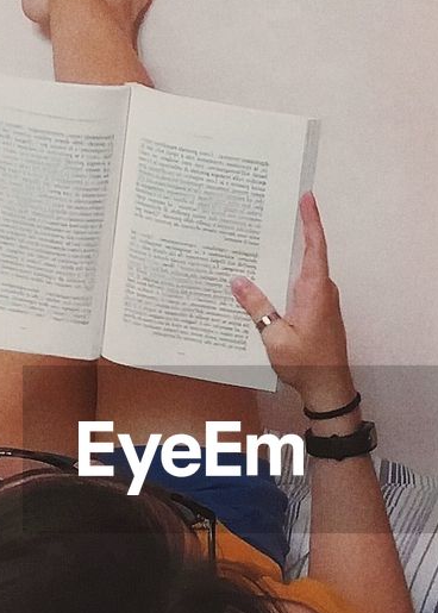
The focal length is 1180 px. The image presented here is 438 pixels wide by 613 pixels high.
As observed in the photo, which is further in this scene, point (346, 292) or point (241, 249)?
point (346, 292)

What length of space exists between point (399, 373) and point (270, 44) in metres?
0.48

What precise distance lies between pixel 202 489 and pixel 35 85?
452mm

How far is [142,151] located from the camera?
108 centimetres

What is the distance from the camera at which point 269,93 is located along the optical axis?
1.66 m

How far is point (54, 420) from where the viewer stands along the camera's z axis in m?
1.30

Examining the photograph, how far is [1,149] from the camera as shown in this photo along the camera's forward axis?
1.06 meters

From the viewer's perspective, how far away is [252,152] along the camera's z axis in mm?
1081

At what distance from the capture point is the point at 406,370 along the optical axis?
5.46 ft

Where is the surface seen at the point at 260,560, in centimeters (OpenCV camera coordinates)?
(4, 23, 106)

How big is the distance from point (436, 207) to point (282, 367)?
2.15ft

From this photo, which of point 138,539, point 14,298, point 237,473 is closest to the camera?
point 138,539

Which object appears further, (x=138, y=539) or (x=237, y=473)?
(x=237, y=473)

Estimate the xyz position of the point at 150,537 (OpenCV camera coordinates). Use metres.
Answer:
(-0.04, 0.14, 0.70)

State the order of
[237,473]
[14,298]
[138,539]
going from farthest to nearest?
[237,473] → [14,298] → [138,539]

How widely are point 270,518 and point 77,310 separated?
331 mm

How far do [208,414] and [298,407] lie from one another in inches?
14.0

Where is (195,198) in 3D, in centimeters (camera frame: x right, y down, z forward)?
(-2, -10, 109)

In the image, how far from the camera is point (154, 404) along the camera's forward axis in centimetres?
132

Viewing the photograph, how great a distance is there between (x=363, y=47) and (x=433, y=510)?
66 centimetres

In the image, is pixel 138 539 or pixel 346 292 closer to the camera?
pixel 138 539

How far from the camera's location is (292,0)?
1675mm

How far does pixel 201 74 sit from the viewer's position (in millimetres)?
1655
